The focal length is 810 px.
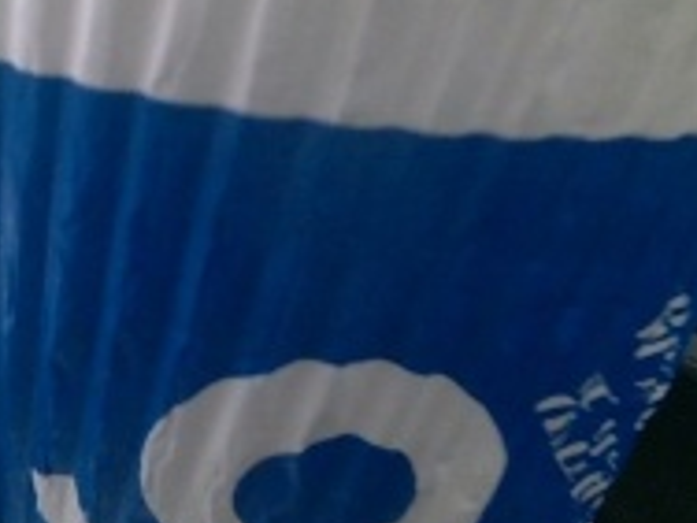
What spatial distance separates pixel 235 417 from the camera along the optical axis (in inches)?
2.36

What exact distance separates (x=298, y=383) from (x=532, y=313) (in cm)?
1.7

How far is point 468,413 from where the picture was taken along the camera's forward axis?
0.063 meters

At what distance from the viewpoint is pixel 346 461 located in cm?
6.3

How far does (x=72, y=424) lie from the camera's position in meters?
0.062

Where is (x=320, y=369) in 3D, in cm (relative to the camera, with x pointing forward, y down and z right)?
(5.9, 0.8, -0.2)

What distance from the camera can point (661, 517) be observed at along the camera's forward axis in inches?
3.65

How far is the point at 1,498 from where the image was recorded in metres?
0.070

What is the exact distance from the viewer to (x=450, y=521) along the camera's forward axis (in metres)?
0.068

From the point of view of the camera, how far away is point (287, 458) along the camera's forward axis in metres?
0.062

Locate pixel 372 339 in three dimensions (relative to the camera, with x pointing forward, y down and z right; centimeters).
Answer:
(5.8, 0.6, 0.1)

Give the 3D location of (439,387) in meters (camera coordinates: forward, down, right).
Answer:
(0.061, 0.009, 0.006)

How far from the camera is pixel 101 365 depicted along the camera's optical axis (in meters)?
0.059
